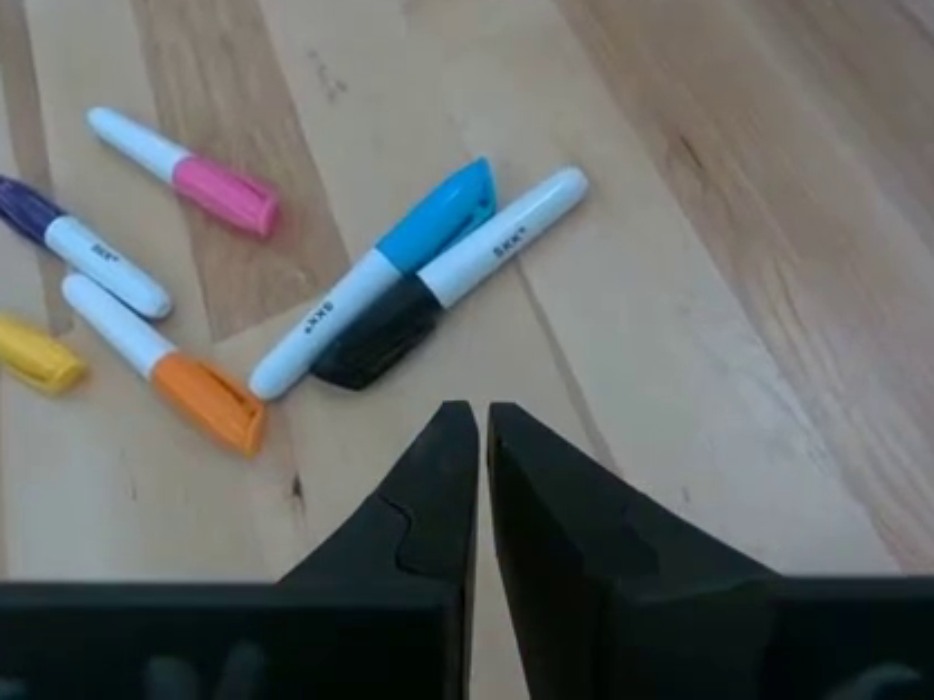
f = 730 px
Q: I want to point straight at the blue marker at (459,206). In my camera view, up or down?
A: up
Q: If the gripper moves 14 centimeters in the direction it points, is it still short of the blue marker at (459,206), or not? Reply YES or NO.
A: NO
